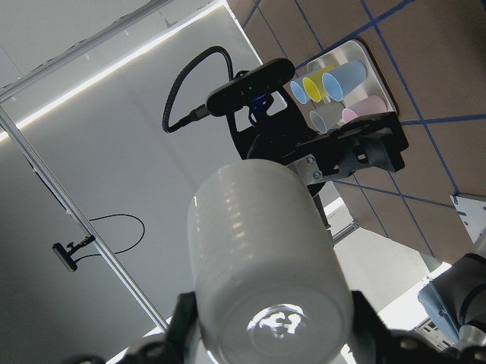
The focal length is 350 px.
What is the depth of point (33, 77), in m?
1.22
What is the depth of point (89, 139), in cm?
175.6
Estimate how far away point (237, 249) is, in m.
0.12
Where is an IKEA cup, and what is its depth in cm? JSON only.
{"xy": [339, 81], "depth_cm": 81.1}
